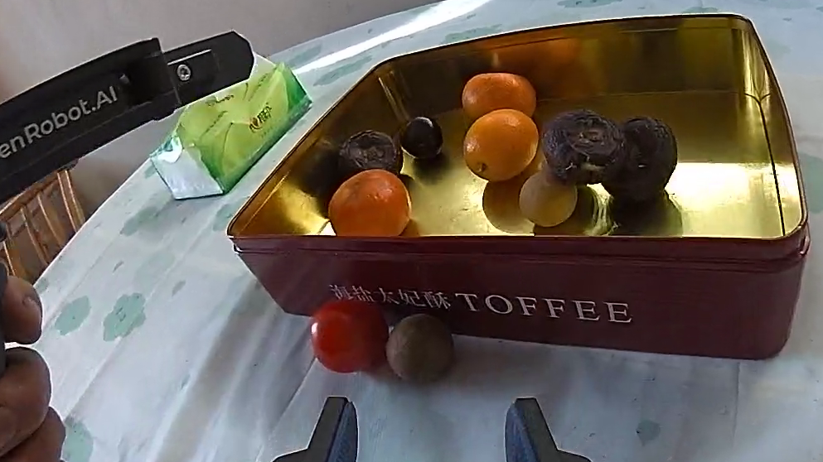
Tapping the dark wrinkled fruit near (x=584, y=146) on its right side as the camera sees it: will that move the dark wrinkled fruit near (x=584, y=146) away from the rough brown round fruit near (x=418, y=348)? no
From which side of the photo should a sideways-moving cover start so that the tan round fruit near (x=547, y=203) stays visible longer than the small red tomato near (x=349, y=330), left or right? left
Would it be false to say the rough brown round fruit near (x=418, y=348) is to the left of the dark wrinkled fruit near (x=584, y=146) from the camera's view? no
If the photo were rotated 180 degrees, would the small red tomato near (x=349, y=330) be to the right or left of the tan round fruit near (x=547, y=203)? right
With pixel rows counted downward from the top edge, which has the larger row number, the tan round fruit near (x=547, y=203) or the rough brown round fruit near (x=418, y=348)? the rough brown round fruit
